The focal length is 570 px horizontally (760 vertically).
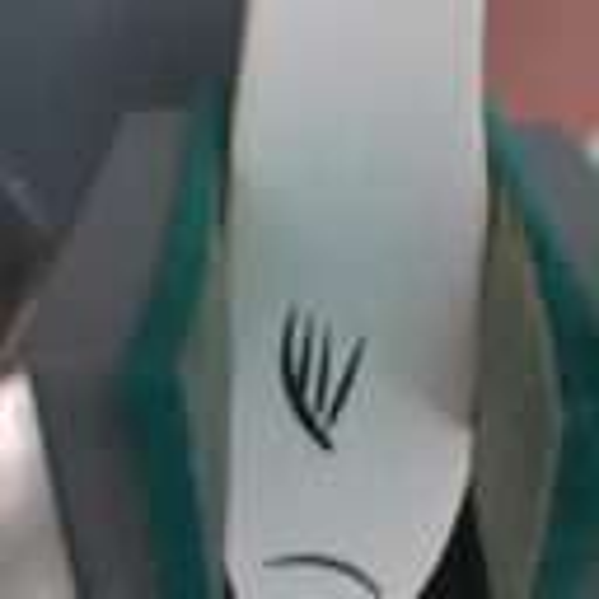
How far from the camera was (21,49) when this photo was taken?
0.158 m

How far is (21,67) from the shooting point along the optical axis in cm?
15.9

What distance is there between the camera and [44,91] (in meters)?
0.162

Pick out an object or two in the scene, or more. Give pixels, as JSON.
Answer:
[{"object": "fish", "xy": [353, 236]}]

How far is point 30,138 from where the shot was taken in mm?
165

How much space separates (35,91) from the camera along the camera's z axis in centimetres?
16.2

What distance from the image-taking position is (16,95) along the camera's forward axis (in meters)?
0.161
